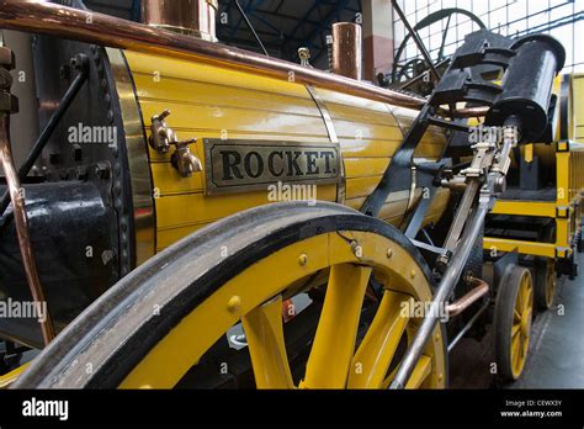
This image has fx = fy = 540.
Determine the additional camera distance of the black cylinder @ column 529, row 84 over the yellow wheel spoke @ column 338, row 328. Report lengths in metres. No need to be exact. 0.9 m
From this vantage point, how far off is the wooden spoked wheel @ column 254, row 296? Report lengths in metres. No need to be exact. 1.2 m
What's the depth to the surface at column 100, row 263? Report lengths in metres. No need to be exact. 1.6 m
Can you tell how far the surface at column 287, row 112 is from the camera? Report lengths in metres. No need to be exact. 2.0 m
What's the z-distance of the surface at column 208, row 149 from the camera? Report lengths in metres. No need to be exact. 1.6 m
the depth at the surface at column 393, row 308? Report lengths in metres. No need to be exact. 1.8 m
